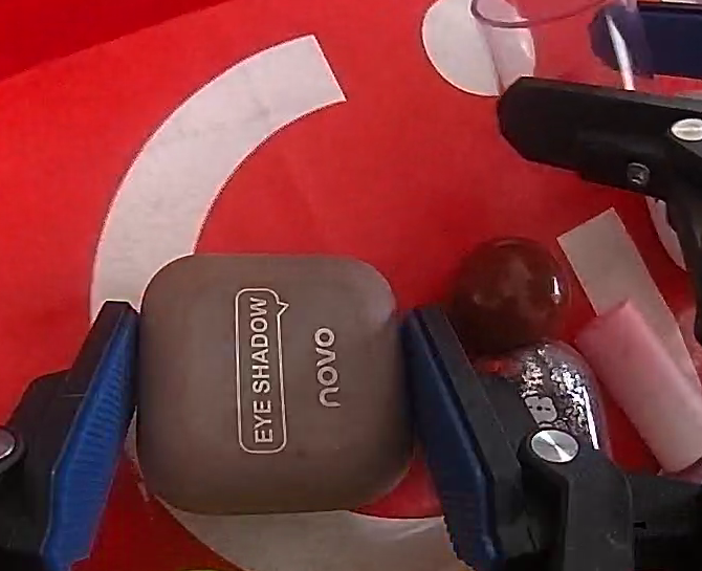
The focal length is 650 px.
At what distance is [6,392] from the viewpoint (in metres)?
0.12

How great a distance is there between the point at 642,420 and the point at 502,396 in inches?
2.46

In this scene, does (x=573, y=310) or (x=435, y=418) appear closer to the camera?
(x=435, y=418)

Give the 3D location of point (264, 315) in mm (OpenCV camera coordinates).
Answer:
(-15, 5, 112)

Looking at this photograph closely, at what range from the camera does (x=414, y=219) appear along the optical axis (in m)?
0.15

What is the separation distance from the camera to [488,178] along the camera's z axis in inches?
6.08

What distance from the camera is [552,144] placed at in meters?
0.13

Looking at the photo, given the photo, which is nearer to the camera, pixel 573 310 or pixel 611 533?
pixel 611 533

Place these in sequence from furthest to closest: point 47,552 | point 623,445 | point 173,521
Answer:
point 623,445
point 173,521
point 47,552

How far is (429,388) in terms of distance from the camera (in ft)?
0.34

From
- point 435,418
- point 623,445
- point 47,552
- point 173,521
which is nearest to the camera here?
point 47,552

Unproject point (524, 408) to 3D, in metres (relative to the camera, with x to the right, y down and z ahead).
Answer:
(0.026, 0.019, 0.093)

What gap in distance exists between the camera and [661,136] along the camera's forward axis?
0.353 feet

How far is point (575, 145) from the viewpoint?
0.402 ft

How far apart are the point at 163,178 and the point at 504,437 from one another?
91 millimetres

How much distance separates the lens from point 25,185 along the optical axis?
12.7 cm

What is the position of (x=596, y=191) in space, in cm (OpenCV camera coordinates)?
(6.5, -2.2, 16.0)

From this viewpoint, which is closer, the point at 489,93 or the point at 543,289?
the point at 543,289

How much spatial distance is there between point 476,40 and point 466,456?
119 millimetres

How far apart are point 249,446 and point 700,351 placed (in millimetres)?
120

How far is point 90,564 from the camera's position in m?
0.11

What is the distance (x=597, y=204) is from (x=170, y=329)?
0.11 meters

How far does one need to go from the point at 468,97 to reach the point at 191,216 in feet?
0.25
